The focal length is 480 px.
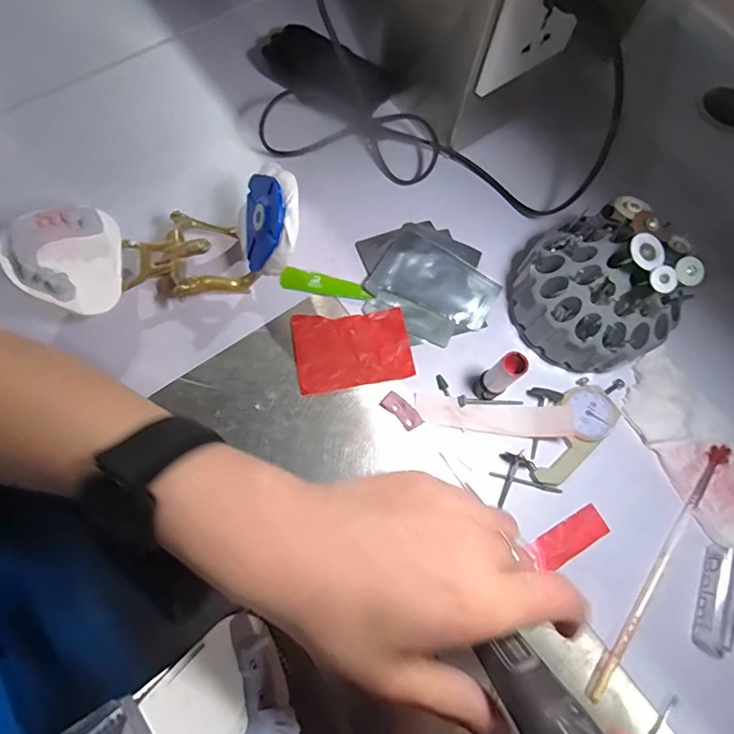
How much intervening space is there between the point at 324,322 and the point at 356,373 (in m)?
0.046

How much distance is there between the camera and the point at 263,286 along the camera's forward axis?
0.361m

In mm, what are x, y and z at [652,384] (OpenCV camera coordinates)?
(205, 12, 352)

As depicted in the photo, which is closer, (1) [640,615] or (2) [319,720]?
(2) [319,720]

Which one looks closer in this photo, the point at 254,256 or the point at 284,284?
the point at 254,256

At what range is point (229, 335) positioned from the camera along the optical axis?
347mm

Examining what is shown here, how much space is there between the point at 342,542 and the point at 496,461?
0.160 meters

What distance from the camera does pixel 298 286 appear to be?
361mm

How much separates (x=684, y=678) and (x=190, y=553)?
307 millimetres

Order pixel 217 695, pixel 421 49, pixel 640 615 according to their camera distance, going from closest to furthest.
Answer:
pixel 217 695 → pixel 640 615 → pixel 421 49

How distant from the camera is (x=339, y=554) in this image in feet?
0.672

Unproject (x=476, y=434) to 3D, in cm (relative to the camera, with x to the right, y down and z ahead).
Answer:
(7.6, 4.6, 33.8)

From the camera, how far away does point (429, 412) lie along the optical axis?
33.9cm

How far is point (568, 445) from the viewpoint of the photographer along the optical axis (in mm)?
336

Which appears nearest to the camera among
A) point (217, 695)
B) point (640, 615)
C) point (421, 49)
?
point (217, 695)

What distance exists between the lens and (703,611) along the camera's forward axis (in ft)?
1.017

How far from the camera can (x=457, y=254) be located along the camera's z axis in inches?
15.02

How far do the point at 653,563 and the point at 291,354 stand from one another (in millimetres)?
276

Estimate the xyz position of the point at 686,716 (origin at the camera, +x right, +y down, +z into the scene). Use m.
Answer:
(0.191, 0.209, 0.300)

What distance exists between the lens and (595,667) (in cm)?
30.2

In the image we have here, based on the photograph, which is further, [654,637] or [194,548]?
[654,637]

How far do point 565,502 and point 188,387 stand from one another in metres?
0.268

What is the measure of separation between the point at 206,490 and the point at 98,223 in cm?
22.2
